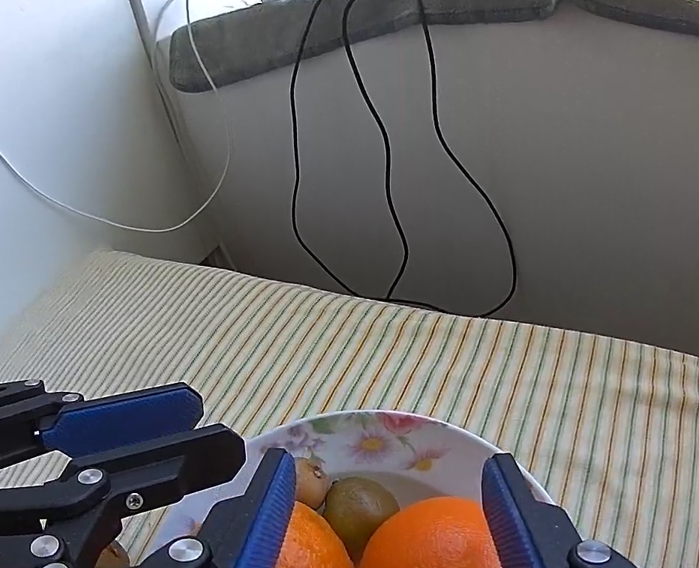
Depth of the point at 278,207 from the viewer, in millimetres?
522
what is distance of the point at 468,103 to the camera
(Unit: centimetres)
35.2
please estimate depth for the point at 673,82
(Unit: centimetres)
25.7
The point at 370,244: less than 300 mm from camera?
No
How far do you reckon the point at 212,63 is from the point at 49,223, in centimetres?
24.8
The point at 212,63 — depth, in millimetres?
449
